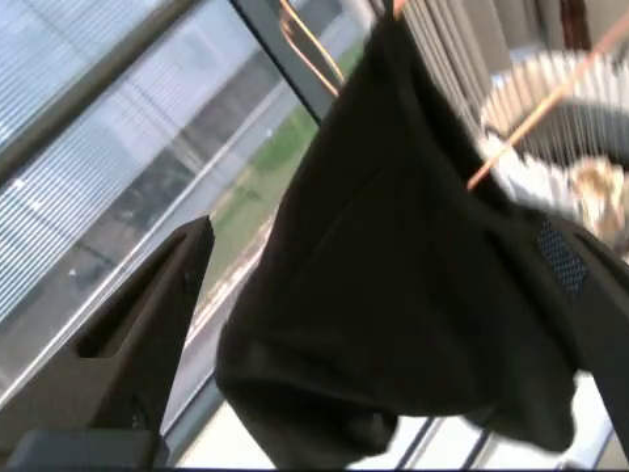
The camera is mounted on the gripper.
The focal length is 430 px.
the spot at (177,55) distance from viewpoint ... 1.29 meters.
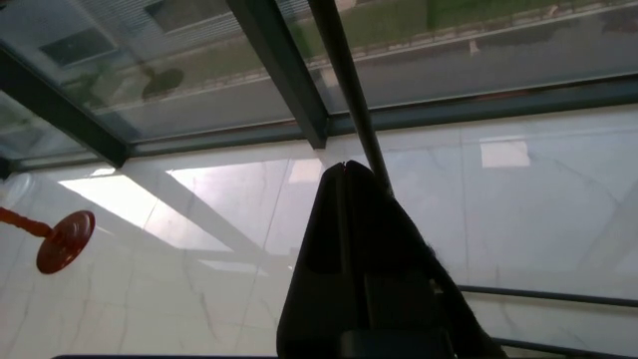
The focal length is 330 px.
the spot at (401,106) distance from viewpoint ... 1.48 meters.
